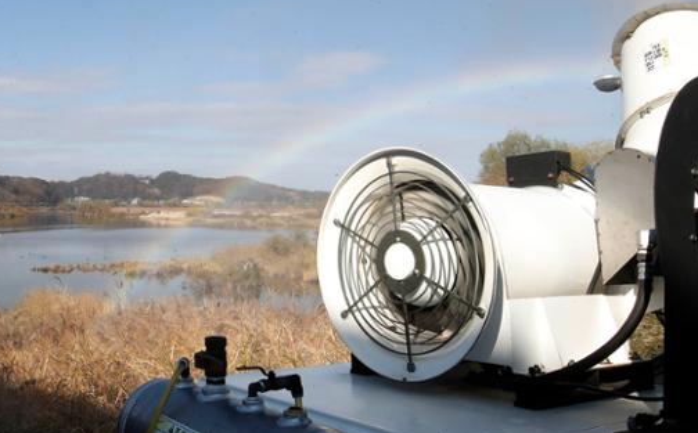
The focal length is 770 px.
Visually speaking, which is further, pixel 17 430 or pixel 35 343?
pixel 35 343

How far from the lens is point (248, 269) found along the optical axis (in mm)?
12407

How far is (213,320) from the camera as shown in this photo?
7441mm

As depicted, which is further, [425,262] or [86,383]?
[86,383]

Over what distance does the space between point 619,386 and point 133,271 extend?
988 centimetres

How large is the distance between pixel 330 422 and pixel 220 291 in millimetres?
7600

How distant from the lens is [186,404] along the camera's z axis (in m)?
2.49

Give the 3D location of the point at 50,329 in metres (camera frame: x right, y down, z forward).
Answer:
(-3.03, 1.16, 7.74)

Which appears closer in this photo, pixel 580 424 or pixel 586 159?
pixel 580 424

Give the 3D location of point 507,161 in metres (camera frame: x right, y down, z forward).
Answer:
(0.65, -0.23, 3.15)

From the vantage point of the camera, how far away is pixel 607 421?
2291mm

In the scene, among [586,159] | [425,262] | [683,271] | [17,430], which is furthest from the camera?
[586,159]

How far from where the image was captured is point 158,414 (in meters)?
2.53

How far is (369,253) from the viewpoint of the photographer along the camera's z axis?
2925mm

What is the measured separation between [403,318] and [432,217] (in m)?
0.38

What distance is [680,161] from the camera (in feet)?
6.20

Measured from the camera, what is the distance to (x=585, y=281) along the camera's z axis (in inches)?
106

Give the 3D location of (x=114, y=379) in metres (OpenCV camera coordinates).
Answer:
(-1.87, 1.30, 6.09)

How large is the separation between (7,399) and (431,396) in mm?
4132

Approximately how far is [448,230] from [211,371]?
3.07ft

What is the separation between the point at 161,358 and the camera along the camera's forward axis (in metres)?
6.37

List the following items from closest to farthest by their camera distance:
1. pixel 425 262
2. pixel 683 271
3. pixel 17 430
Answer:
pixel 683 271, pixel 425 262, pixel 17 430

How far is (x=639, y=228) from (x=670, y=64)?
3.04 feet
